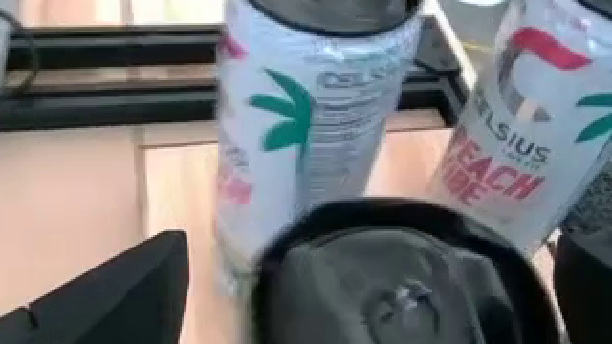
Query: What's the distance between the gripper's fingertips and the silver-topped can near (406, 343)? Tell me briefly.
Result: 1.7 centimetres.
